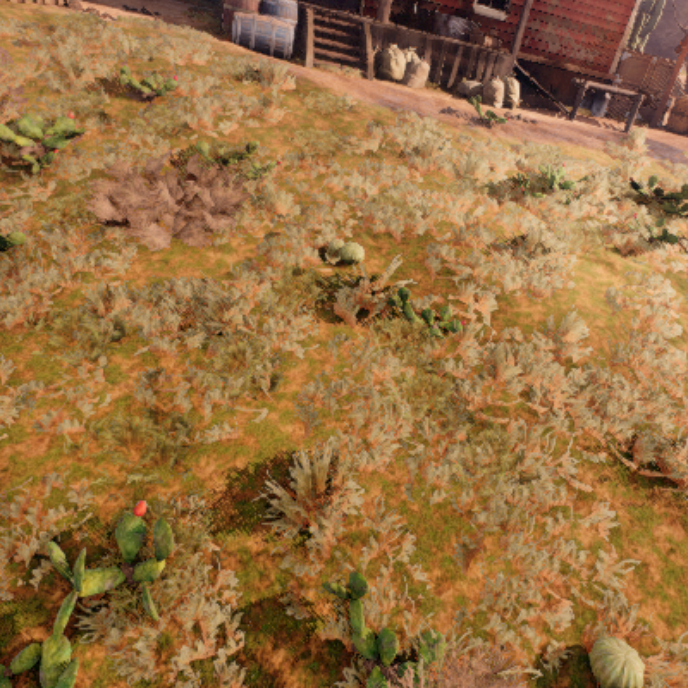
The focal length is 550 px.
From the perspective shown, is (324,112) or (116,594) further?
(324,112)

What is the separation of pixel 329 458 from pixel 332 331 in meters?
1.44

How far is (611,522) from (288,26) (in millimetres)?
9314

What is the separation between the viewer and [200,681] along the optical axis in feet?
9.38

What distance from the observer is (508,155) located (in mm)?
7487

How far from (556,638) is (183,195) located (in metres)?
4.74

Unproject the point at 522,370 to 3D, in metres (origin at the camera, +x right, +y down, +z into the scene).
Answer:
(1.50, 0.21, 4.51)

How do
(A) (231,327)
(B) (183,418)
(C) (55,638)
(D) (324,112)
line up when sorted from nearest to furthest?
(C) (55,638)
(B) (183,418)
(A) (231,327)
(D) (324,112)

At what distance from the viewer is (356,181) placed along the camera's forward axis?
6.24 meters

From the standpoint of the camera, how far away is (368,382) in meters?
4.15

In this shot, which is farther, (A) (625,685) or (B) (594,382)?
(B) (594,382)

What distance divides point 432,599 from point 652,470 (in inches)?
80.7

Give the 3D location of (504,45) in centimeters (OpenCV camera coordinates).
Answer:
(414, -769, 1307)

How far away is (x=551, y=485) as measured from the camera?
3.81 meters

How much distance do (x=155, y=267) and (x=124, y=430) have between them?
5.96ft

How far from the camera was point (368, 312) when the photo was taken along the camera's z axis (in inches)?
192

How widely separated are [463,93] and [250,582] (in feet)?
35.3

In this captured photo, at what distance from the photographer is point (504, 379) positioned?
14.4ft

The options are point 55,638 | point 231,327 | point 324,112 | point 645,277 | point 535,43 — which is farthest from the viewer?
point 535,43

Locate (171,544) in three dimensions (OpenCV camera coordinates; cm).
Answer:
(-83, 96, 292)

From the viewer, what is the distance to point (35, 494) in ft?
11.5

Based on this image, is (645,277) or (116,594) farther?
(645,277)

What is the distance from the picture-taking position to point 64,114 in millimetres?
6339
